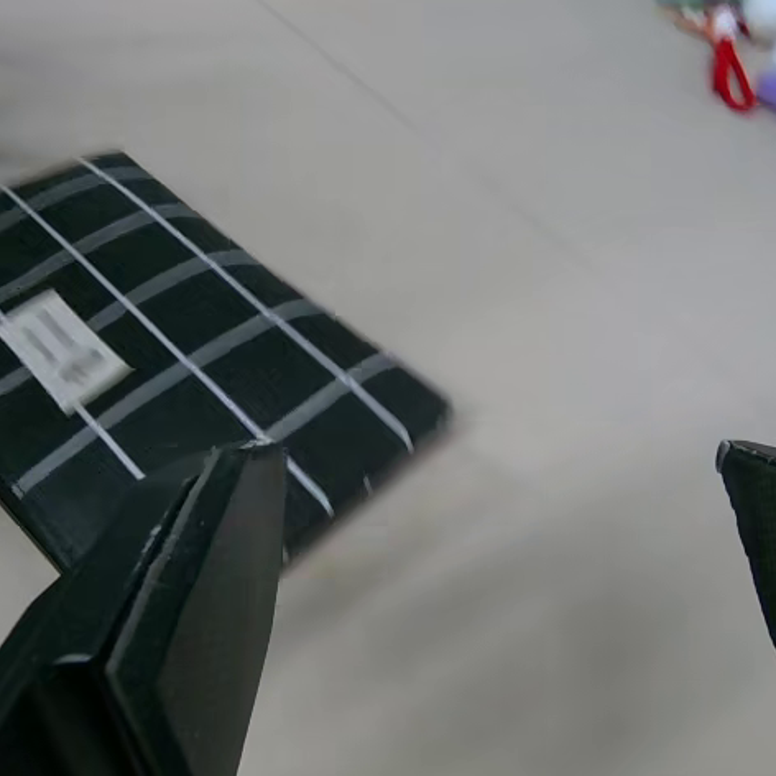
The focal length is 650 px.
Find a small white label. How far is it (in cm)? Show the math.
Location: (58, 349)
Endpoints: (31, 374), (87, 325)
Apparent size = √((87 − 31)² + (374 − 325)²) = 74 px
Physical size ≈ 2.6 cm
Depth = focal length × physical size ÷ apparent size = 650 × 2.6 ÷ 74 = 22.8 cm
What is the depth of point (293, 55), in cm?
40.6
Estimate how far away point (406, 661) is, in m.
0.181
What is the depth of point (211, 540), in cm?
6.7
